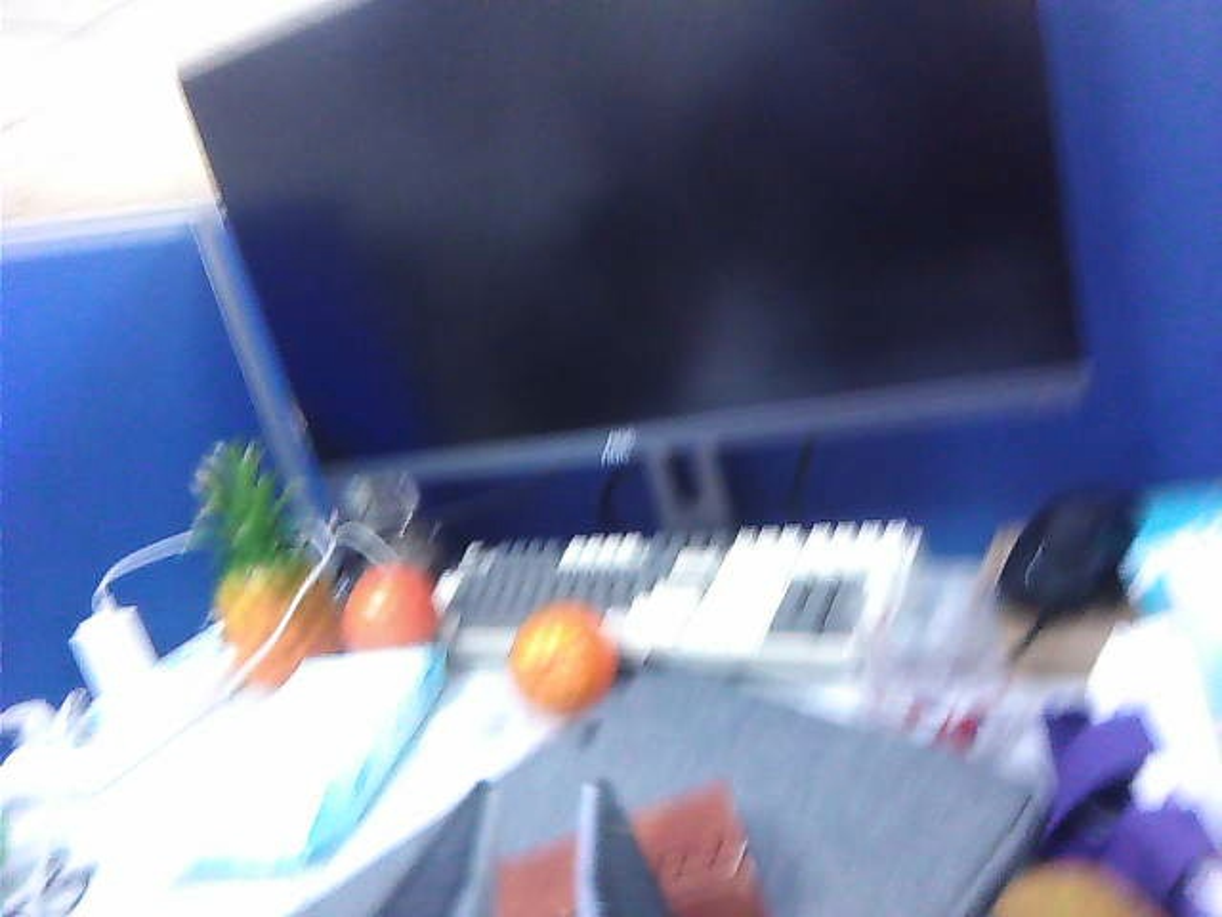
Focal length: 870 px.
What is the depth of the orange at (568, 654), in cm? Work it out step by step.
Real size ≈ 6.9 cm
Endpoints: (515, 681), (606, 636)
Size in pixels = √((606 − 515)² + (681 − 636)²) = 102 px
Depth = focal length × real size / size in pixels = 870 × 6.9 / 102 = 58.9 cm
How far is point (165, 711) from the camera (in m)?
0.740
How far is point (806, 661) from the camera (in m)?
0.570
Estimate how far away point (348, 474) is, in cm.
76.8
